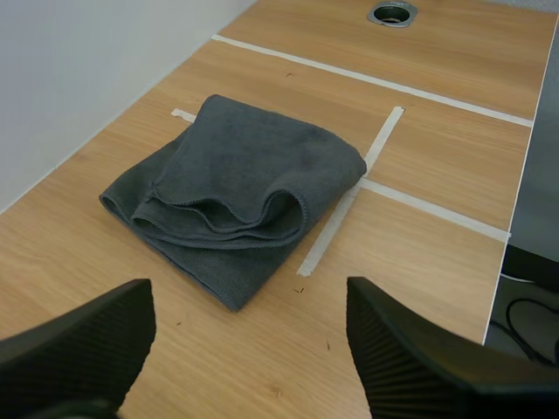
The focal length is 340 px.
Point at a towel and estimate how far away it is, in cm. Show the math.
Position in the image: (235, 192)
Endpoints: (165, 258), (293, 119)
Apparent span = √((293 − 165)² + (258 − 119)²) = 189 px
Real span ≈ 18.4 cm
Depth = focal length × real span ÷ apparent span = 340 × 18.4 ÷ 189 = 33.1 cm
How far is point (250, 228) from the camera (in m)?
0.30
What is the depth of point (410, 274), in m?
0.29
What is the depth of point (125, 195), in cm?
32.7
